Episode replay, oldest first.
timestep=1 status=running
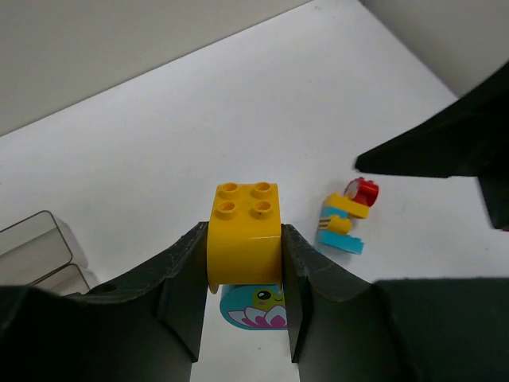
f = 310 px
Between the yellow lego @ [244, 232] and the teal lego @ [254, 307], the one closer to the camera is the yellow lego.
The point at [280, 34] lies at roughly 640mm from the camera.
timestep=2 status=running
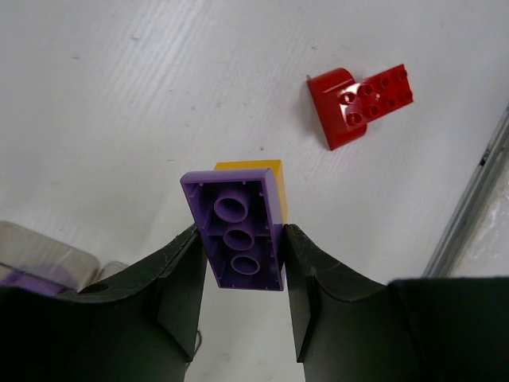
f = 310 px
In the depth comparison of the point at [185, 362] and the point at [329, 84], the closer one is the point at [185, 362].
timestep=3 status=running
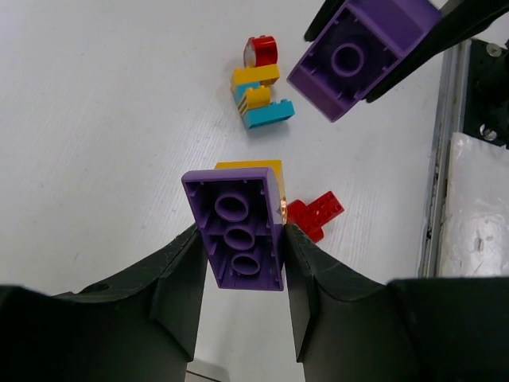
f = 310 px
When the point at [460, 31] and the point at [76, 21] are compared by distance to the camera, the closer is the point at [460, 31].
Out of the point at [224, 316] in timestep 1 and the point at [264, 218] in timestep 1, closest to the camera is the point at [264, 218] in timestep 1.
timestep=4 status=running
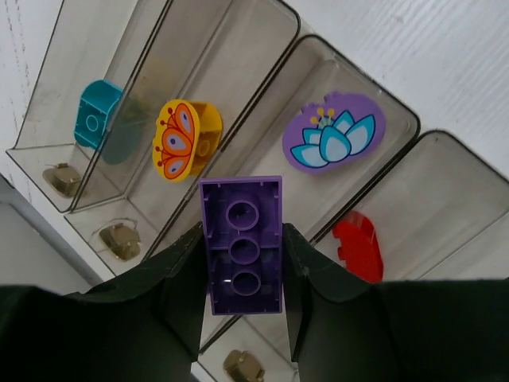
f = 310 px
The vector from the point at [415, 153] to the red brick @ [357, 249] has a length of 73mm.
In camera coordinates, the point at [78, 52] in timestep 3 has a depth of 432mm.
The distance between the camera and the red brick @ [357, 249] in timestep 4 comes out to 199mm.
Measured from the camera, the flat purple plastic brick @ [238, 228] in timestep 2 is 123mm away.
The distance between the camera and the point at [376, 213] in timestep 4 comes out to 221mm.
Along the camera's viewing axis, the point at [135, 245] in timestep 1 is 448mm out.
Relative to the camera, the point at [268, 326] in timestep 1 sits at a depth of 175mm.
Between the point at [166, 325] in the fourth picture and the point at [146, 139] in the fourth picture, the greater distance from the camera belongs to the point at [146, 139] in the fourth picture.
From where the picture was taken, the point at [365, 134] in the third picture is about 469mm away.
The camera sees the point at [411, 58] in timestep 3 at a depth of 123mm.
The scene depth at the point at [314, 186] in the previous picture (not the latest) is 435mm.
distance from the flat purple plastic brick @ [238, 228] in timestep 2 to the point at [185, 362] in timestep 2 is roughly 50mm
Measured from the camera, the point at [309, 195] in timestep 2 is 274mm away.
